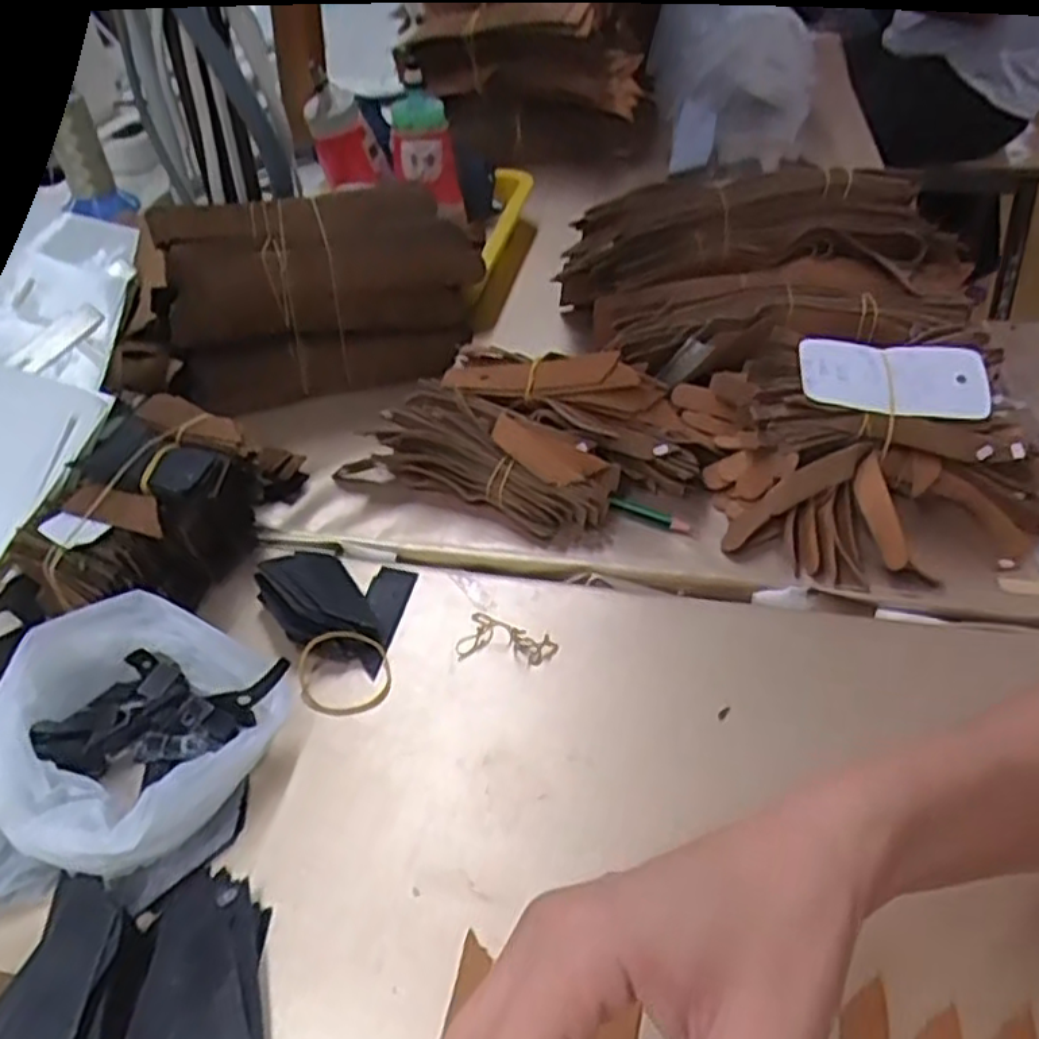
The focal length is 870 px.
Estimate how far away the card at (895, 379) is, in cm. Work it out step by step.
Opposite edges: (800, 375), (991, 386)
Actual span ~ 11.1 cm
Apparent span = sqrt((991 - 800)**2 + (386 - 375)**2) = 191 px
Distance from the camera = focal length * actual span / apparent span = 870 * 11.1 / 191 = 50.6 cm
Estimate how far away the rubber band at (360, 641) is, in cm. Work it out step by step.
Opposite edges: (297, 673), (391, 673)
Actual span ~ 4.7 cm
Apparent span = 391 - 297 = 94 px
Distance from the camera = focal length * actual span / apparent span = 870 * 4.7 / 94 = 43.5 cm
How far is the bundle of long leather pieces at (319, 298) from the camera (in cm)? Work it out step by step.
Opposite edges: (130, 318), (479, 282)
Actual span ~ 24.7 cm
Apparent span = sqrt((479 - 130)**2 + (318 - 282)**2) = 351 px
Distance from the camera = focal length * actual span / apparent span = 870 * 24.7 / 351 = 61.2 cm
